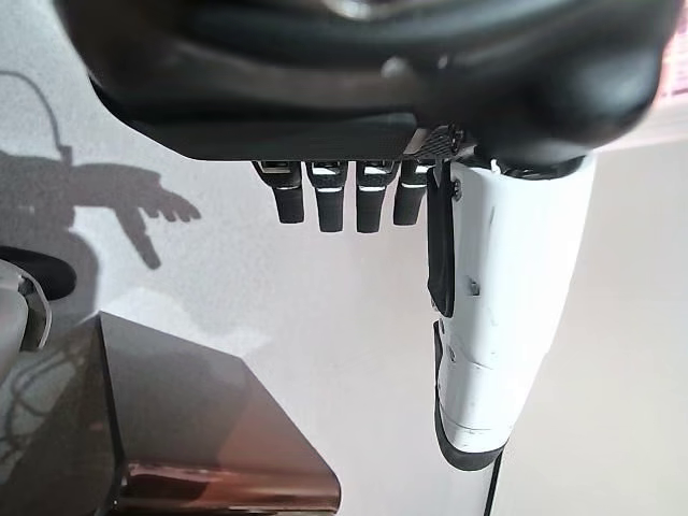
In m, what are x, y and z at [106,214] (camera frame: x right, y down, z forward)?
(-0.391, -0.060, 0.551)

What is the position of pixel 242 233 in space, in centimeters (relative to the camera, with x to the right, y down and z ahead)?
(-22.9, -3.8, 71.4)

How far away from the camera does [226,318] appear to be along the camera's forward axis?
703mm

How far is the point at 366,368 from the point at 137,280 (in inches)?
25.56

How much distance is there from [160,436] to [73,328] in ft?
1.086

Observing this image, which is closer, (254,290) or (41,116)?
(41,116)

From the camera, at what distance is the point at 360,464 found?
1.023 m

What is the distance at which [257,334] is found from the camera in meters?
0.754

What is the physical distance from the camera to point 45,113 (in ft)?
1.611

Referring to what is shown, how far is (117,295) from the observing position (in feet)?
1.868

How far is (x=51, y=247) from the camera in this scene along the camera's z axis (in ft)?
1.664

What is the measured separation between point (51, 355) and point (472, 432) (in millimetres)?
649

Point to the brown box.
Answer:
(204, 429)

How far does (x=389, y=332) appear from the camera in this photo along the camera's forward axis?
1.076 metres

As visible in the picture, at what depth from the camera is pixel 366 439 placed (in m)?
1.031

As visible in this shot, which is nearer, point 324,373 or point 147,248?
point 147,248

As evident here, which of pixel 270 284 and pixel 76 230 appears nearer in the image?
pixel 76 230

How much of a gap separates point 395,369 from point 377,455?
0.860 ft
